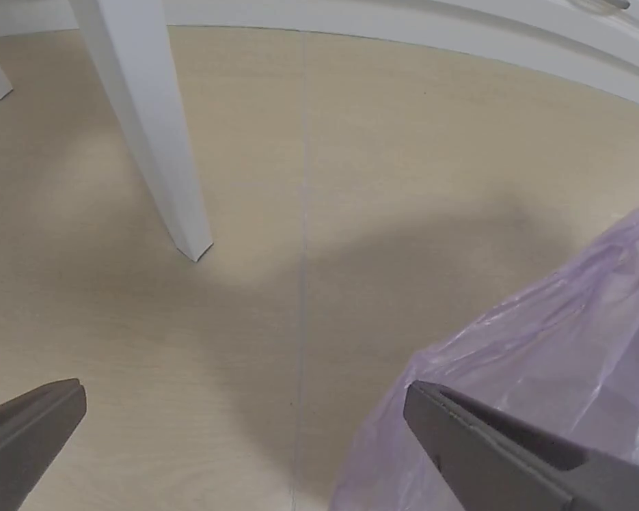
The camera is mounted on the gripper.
Would you say the spot at pixel [127, 22] sits under 9 in away from the camera? (Y/N)
Answer:
Y
What's the distance from my viewpoint to the spot at pixel [555, 261]?
Answer:
15.1 in
Is the spot at pixel [334, 113] at less than 30 in from the camera? (Y/N)
Answer:
Y
What's the spatial distance between the spot at pixel [393, 208] and the spot at pixel [315, 348]?
Answer:
6.3 in
Depth to the spot at pixel [393, 208], please.
Answer:
14.4 in
From the camera's viewpoint, is the spot at pixel [331, 205] closer in than the spot at pixel [315, 348]? (Y/N)
Answer:
N
What distance is the spot at pixel [110, 194] from the camera at?
Answer:
12.3 in
